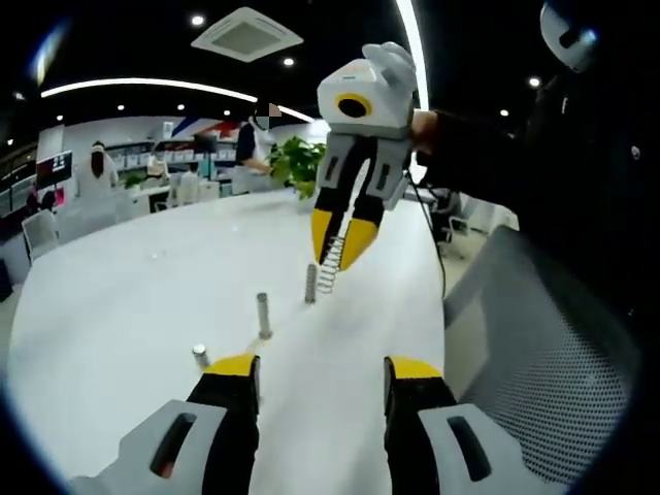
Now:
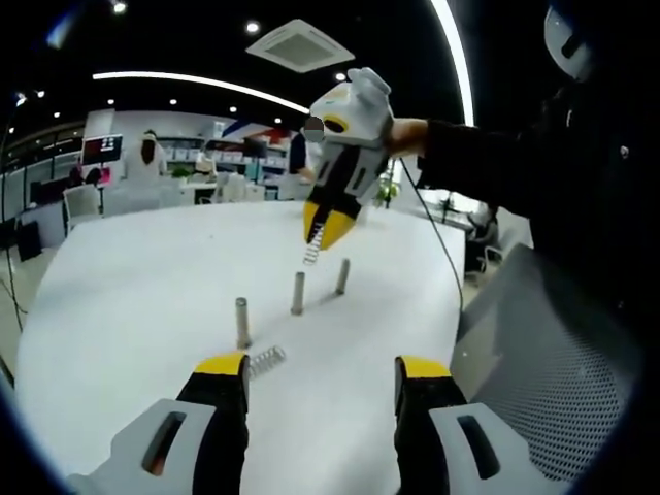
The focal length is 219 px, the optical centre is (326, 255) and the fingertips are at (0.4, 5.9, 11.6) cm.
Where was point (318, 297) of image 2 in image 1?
[288, 311]
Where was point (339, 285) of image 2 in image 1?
[308, 293]
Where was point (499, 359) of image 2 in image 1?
[488, 353]
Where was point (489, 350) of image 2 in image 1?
[480, 345]
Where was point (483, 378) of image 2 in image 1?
[472, 374]
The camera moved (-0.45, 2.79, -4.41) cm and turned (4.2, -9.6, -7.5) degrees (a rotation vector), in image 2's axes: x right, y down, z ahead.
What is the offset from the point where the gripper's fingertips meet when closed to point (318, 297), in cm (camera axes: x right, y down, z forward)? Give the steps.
Same point in image 1: (288, 311)
Lens distortion: small
Without the rotation = (288, 311) rotated by (-4.2, 9.6, 7.5) degrees = (317, 324)
Disparity in y = 324 − 297 = 27 px
Pixels from centre = 324 − 255 = 69 px
Depth = (focal length × move down − pixels from centre × move ahead) ÷ disparity = (219 × 2.79 − 69 × (-4.41)) ÷ 27 = (611.01 − (-304.29)) ÷ 27 = 915.3 ÷ 27 = 33.9 cm
Right of the camera = (x − centre x) × depth ÷ focal length = (318 − 326) × 33.9 ÷ 219 = -1.2 cm
Down from the camera = (y − centre y) × depth ÷ focal length = (297 − 255) × 33.9 ÷ 219 = 6.5 cm
From the fingertips = (right, down, depth) − fingertips = (-1.2, 6.5, 33.9) − (0.4, 5.9, 11.6) = (-1.6, 0.6, 22.3) cm
Between the fingers? no
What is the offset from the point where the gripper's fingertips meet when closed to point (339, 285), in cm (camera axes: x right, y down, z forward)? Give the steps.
Same point in image 1: (308, 293)
Lens distortion: small
Without the rotation = (308, 293) rotated by (-4.2, 9.6, 7.5) degrees = (339, 309)
Disparity in y = 309 − 285 = 24 px
Pixels from centre = 309 − 255 = 54 px
Depth = (focal length × move down − pixels from centre × move ahead) ÷ disparity = (219 × 2.79 − 54 × (-4.41)) ÷ 24 = (611.01 − (-238.14)) ÷ 24 = 849.15 ÷ 24 = 35.4 cm
Right of the camera = (x − centre x) × depth ÷ focal length = (339 − 326) × 35.4 ÷ 219 = 2.1 cm
Down from the camera = (y − centre y) × depth ÷ focal length = (285 − 255) × 35.4 ÷ 219 = 4.8 cm
From the fingertips = (right, down, depth) − fingertips = (2.1, 4.8, 35.4) − (0.4, 5.9, 11.6) = (1.7, -1.1, 23.8) cm
Between the fingers? no
